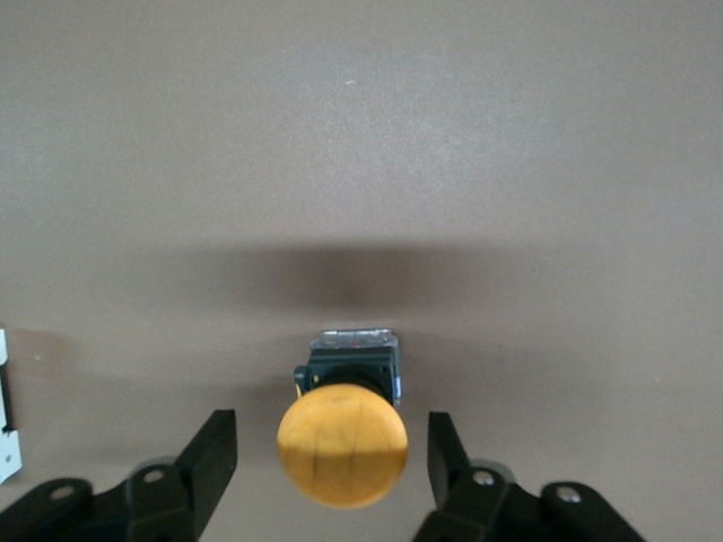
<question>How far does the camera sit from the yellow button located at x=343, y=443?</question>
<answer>~12.6 centimetres</answer>
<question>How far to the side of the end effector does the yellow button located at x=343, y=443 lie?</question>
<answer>right by 0.5 centimetres</answer>
